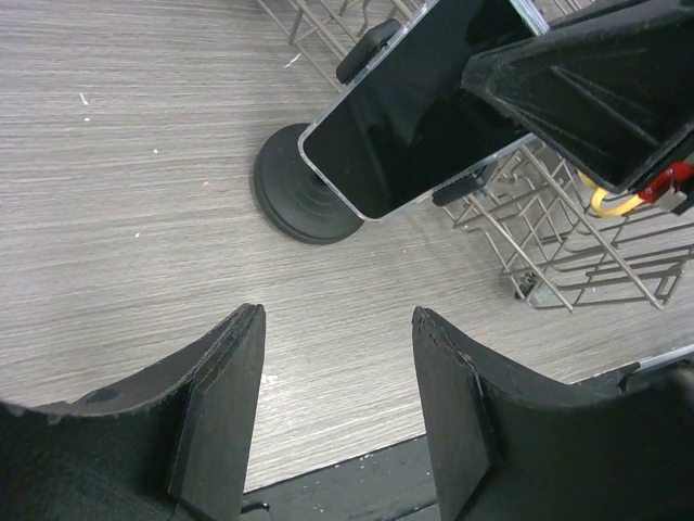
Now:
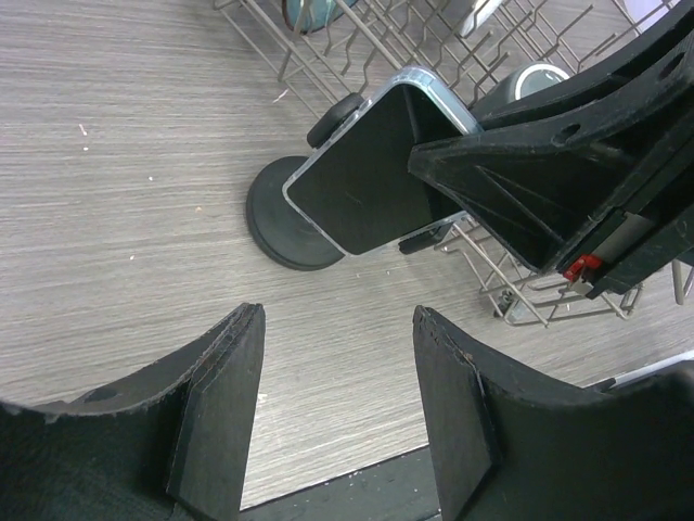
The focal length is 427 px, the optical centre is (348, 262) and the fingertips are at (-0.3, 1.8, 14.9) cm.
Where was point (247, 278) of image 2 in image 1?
[257, 256]
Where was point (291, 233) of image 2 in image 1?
[303, 204]
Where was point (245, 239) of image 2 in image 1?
[254, 215]
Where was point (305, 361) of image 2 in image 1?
[316, 343]
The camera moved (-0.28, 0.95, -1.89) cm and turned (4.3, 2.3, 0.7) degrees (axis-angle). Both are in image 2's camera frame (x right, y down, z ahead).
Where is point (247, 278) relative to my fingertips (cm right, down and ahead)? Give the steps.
Same point in image 1: (257, 256)
Lens distortion: small, but there's too little parallax to triangulate reliably
Estimated depth: about 38.3 cm
Right of the camera = (x - centre x) * depth / focal length = (247 - 348) * 38.3 / 427 = -9.1 cm
Down from the camera = (y - centre y) * depth / focal length = (278 - 262) * 38.3 / 427 = 1.4 cm
From the fingertips = (right, down, depth) - fingertips = (-9.1, 1.4, 38.3) - (-0.3, 1.8, 14.9) = (-8.8, -0.4, 23.4) cm
Between the fingers? no
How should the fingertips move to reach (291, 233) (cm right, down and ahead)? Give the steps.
Same point in image 1: (303, 204)
Lens distortion: small
Without the rotation = (303, 204) rotated by (-4.3, -2.3, -0.7) degrees = (285, 237)
Shift in x = 285 - 291 = -6 px, too small to triangulate
Estimated depth: about 38.9 cm
Right of the camera = (x - centre x) * depth / focal length = (291 - 348) * 38.9 / 427 = -5.2 cm
Down from the camera = (y - centre y) * depth / focal length = (233 - 262) * 38.9 / 427 = -2.6 cm
From the fingertips = (right, down, depth) - fingertips = (-5.2, -2.6, 38.9) - (-0.3, 1.8, 14.9) = (-4.9, -4.4, 24.0) cm
Between the fingers? no
